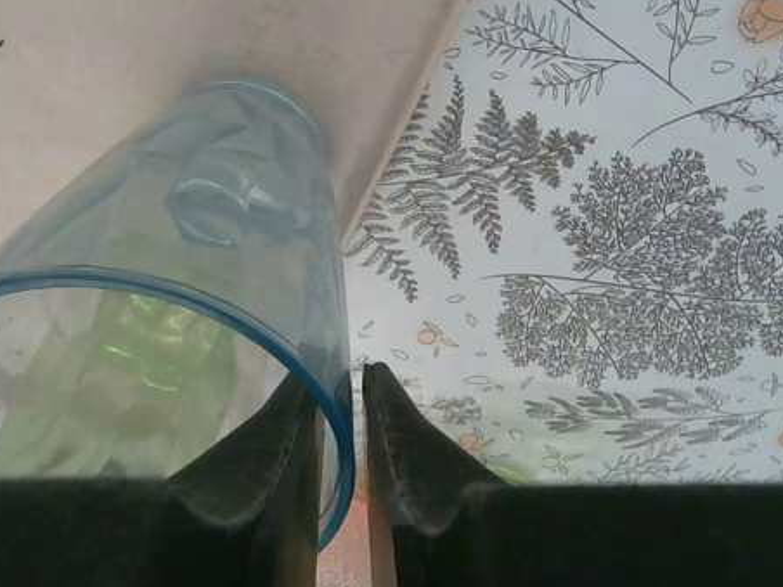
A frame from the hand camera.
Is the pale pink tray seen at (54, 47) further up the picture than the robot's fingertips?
Yes.
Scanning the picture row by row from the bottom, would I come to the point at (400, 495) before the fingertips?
Yes.
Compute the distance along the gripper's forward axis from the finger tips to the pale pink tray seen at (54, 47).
About 118 millimeters.
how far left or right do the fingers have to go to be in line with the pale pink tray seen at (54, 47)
Left 95 millimeters.
